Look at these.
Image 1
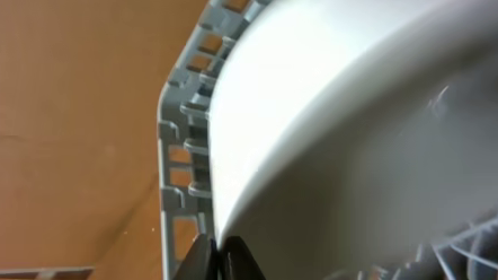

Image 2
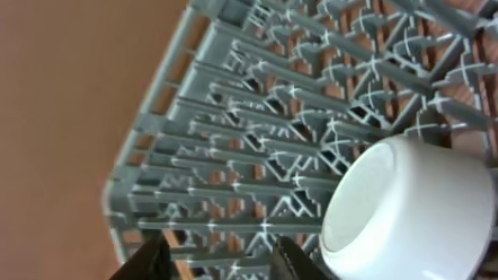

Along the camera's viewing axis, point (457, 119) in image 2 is 28.1 centimeters out.
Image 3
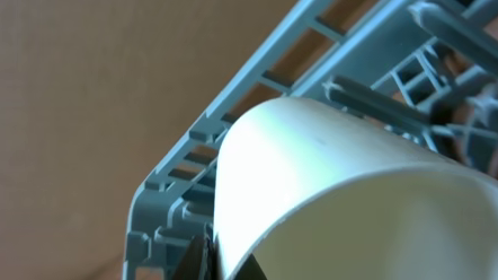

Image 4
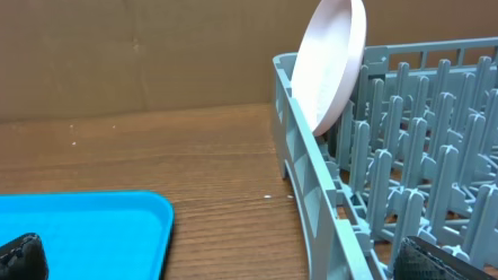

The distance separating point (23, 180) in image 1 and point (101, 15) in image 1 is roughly 41.9 centimeters.
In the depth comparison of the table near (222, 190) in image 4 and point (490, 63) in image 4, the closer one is the table near (222, 190) in image 4.
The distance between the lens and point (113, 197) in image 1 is 78.6 centimeters.
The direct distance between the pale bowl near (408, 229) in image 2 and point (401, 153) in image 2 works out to 4.6 centimeters.
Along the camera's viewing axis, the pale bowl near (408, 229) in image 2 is 21.3 centimeters out.
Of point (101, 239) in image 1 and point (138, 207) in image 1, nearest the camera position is point (138, 207) in image 1.
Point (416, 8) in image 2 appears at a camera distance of 32.5 centimeters.
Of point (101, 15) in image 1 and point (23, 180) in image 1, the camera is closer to point (101, 15) in image 1.
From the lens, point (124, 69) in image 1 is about 50.9 centimeters away.
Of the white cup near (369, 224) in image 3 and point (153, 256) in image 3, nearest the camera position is the white cup near (369, 224) in image 3.
